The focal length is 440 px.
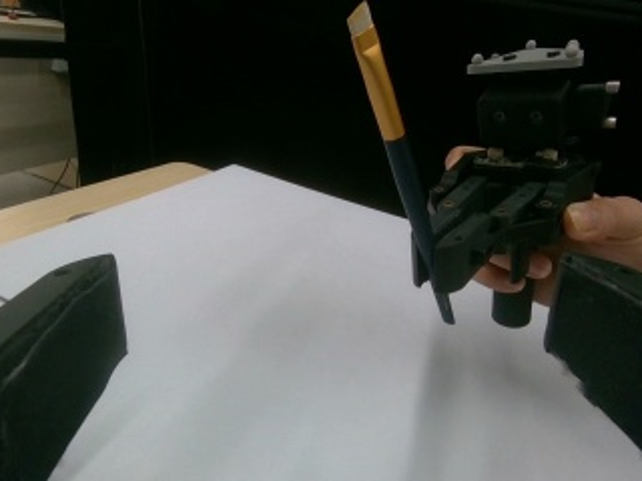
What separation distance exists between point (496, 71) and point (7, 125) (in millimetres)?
1720

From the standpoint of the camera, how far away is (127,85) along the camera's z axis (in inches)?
52.76

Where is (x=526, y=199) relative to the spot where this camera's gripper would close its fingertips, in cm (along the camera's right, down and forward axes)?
(9.6, -2.7, 10.1)

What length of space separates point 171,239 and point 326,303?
6.57 inches

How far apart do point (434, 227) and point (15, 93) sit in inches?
68.14

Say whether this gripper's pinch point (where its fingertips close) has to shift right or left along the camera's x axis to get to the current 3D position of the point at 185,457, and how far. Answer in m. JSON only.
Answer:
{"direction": "left", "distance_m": 0.071}

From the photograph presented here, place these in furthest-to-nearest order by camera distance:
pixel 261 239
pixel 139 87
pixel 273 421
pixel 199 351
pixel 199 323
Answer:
pixel 139 87, pixel 261 239, pixel 199 323, pixel 199 351, pixel 273 421

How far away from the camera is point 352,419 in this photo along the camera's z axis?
10.41 inches

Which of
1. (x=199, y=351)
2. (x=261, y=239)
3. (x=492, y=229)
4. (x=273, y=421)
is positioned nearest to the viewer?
(x=492, y=229)

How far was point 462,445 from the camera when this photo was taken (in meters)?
0.266

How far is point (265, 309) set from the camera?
1.138 ft

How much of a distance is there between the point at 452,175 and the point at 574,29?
98.8 centimetres

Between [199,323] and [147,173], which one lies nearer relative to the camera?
[199,323]

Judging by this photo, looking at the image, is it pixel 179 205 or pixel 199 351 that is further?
pixel 179 205

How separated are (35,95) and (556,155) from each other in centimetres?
178.7

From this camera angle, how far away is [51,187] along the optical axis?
6.161ft

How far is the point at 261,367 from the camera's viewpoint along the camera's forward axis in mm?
288

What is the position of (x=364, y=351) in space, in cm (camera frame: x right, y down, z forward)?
(3.1, 8.2, 32.5)

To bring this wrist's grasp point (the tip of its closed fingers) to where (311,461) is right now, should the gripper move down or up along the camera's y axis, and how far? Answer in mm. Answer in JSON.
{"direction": "down", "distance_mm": 111}

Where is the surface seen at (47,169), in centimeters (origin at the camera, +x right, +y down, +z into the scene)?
(-124.1, -32.3, 188.0)

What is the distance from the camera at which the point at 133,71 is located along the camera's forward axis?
4.390ft

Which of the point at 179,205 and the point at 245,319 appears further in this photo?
the point at 179,205

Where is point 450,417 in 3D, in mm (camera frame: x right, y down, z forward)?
(82, 114, 284)

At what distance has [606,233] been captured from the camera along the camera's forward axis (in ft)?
0.758

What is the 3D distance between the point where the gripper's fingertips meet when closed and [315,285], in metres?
0.284

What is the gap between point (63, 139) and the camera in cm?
168.4

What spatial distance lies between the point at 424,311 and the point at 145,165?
138.4cm
